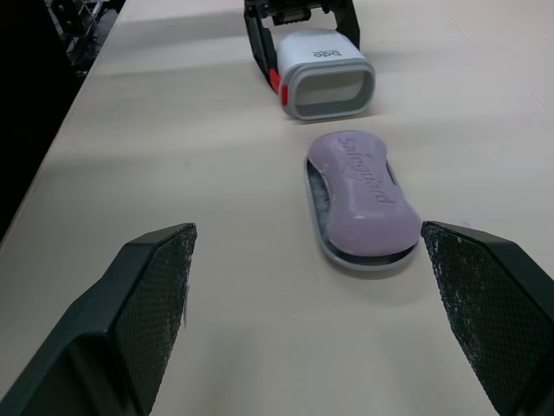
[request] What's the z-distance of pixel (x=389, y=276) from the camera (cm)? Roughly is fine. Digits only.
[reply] 17
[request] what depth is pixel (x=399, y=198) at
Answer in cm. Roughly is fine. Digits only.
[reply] 17
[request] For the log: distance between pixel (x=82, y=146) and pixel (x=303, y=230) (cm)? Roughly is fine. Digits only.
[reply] 18
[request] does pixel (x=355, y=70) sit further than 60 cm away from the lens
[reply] no
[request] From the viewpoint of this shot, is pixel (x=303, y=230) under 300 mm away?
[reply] yes
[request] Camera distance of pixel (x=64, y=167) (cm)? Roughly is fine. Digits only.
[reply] 24
